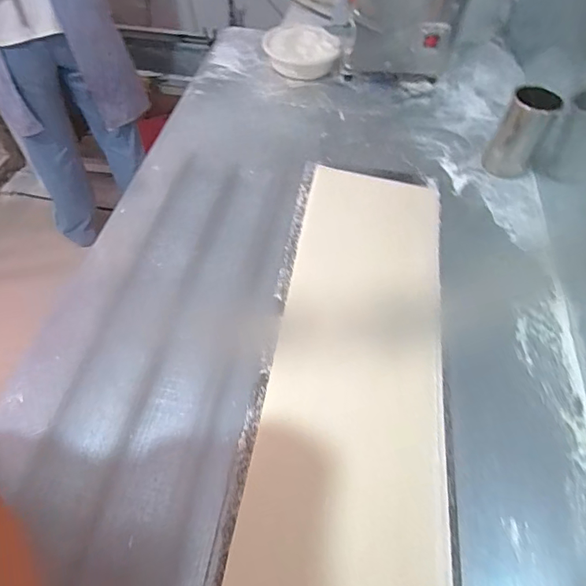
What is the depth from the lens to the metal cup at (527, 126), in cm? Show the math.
Edges: (544, 88), (498, 177)
Actual size across the line of sight ≈ 19.6 cm
Size in the image = √((544 - 498)² + (177 - 88)²) = 100 px
Focal length ≈ 430 px
Distance = focal length · actual size / size in the image = 430 · 19.6 / 100 = 84.3 cm
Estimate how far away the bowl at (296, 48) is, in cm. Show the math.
Edges: (262, 47), (341, 47)
Actual size across the line of sight ≈ 20.2 cm
Size in the image = 341 - 262 = 79 px
Distance = focal length · actual size / size in the image = 430 · 20.2 / 79 = 109.9 cm
